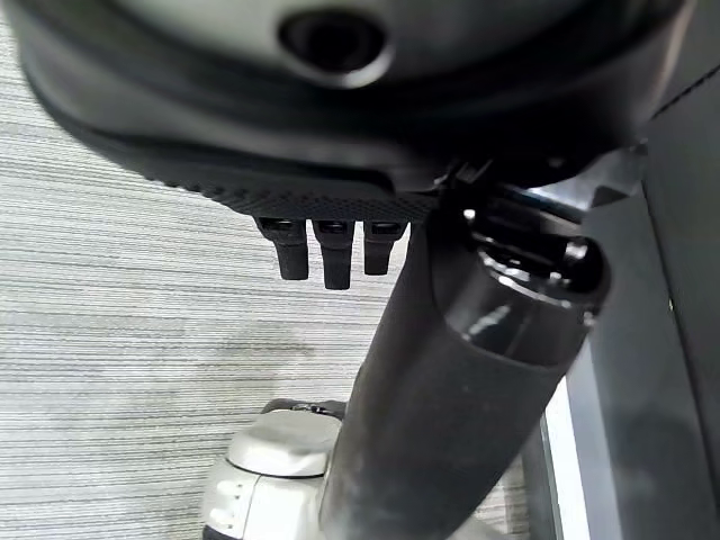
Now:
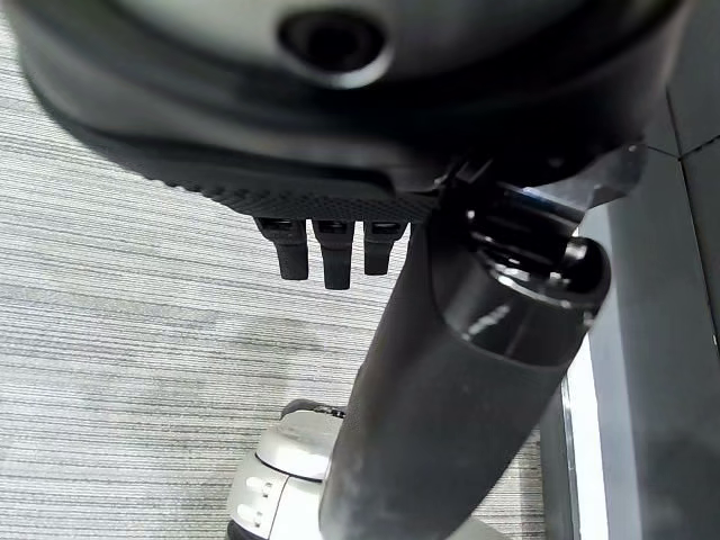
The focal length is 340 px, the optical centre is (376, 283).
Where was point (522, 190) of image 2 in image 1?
on the gripper
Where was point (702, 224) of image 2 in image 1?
[658, 201]
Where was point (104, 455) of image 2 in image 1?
[78, 474]
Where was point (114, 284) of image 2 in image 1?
[73, 299]
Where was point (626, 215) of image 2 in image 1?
hidden
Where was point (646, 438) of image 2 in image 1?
[614, 409]
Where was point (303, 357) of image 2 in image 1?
[279, 358]
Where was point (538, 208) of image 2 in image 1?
on the gripper
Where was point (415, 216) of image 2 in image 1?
on the gripper
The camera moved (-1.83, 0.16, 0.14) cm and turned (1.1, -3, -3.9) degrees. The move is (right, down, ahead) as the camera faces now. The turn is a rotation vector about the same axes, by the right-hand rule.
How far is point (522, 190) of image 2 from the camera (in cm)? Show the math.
Same point in image 1: it moves with the camera, so can't triangulate
Depth by eye ~ 6.6 cm
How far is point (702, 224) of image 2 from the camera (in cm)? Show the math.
Same point in image 1: (658, 201)
Lens distortion: small
With the camera's turn undone = (658, 201) rotated by (-1.1, 3, 3.9) degrees = (693, 225)
Disparity in x = 693 - 702 = -9 px, too small to triangulate
Depth by eye ~ 66.5 cm
